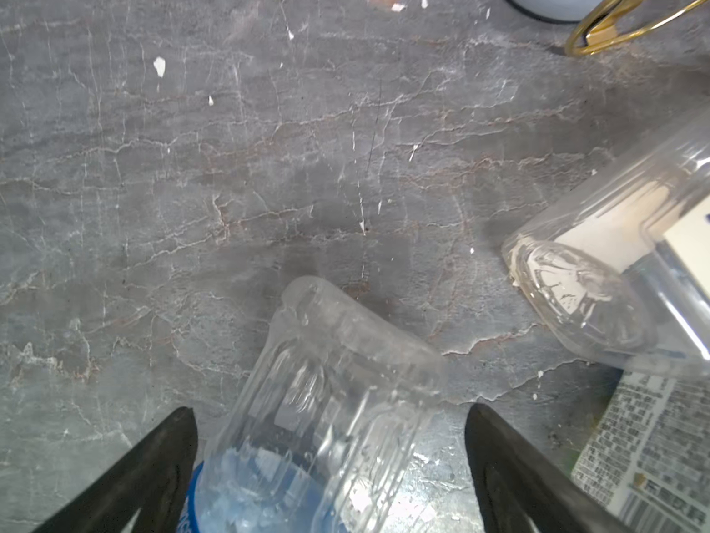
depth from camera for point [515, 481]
~7.0 cm.
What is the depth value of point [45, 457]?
~13.4 cm.
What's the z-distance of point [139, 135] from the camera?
~14.8 cm.
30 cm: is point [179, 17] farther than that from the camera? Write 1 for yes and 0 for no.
0
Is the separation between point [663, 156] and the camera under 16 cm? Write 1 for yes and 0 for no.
1
